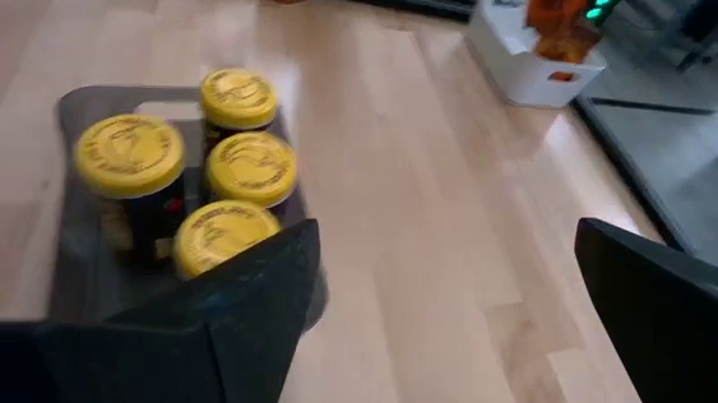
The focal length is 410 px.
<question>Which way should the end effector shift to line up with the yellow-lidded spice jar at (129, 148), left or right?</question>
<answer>left</answer>
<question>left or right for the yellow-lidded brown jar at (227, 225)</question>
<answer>left</answer>
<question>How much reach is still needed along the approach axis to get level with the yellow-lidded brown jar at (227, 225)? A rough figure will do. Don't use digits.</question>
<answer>ninety-four millimetres</answer>
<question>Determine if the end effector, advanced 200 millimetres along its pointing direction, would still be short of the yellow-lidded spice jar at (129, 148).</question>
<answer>no</answer>
